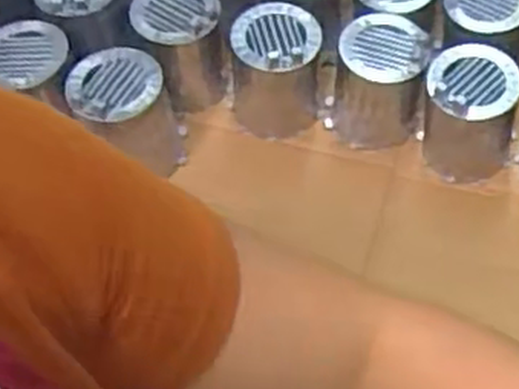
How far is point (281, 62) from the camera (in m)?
0.842
